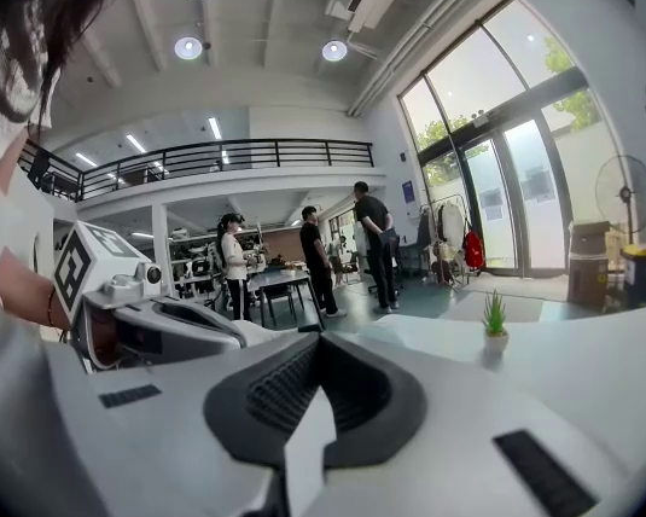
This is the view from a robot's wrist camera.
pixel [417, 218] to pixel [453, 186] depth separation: 0.69 m
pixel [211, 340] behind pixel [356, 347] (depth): 0.03 m
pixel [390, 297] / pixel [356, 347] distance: 2.64 m
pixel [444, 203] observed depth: 2.84 m
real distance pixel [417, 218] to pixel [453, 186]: 0.99 m
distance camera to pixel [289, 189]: 3.58 m
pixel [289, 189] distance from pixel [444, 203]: 3.06 m
